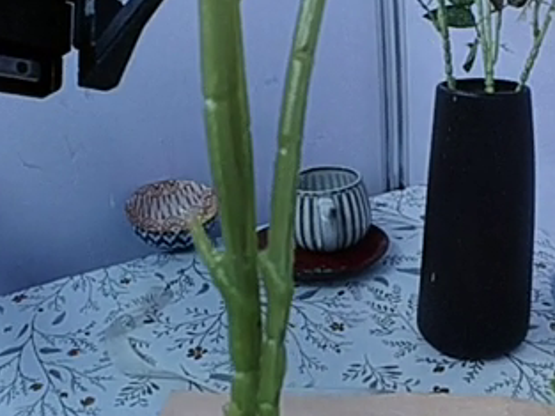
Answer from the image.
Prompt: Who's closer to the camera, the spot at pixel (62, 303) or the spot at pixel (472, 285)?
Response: the spot at pixel (472, 285)

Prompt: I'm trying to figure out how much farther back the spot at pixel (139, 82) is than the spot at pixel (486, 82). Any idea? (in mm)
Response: 274 mm

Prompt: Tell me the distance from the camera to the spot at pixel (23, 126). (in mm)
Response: 667 mm

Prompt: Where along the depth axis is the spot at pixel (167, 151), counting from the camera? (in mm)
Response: 762 mm

